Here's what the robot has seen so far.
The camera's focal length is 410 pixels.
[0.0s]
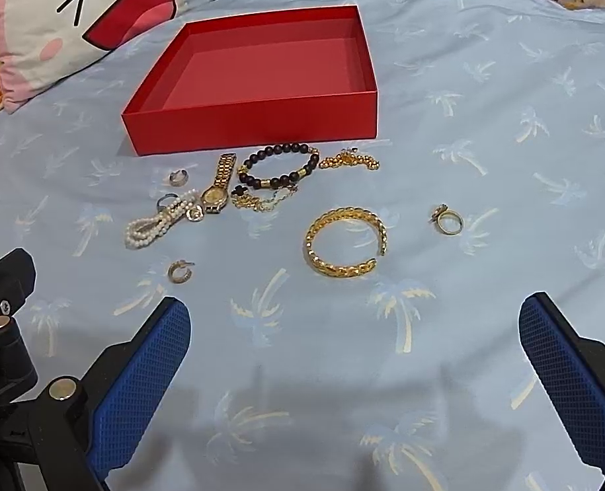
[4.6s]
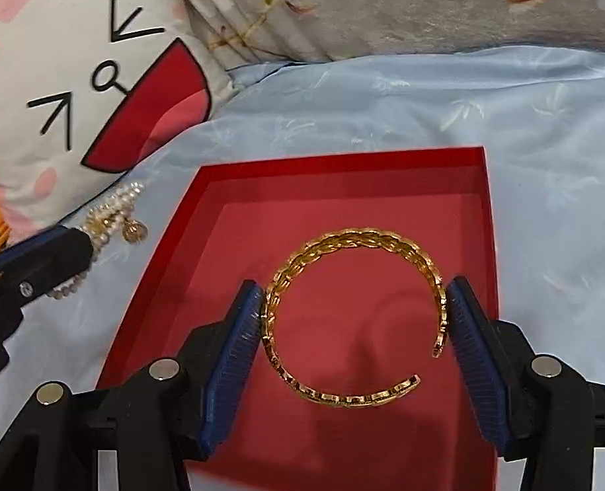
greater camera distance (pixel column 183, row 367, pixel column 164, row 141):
pixel column 164, row 141
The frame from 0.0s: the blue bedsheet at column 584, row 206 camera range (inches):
11.1
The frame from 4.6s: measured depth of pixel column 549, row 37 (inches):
12.4
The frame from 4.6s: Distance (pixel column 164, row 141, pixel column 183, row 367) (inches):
17.3
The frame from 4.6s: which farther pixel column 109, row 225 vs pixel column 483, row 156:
pixel column 483, row 156
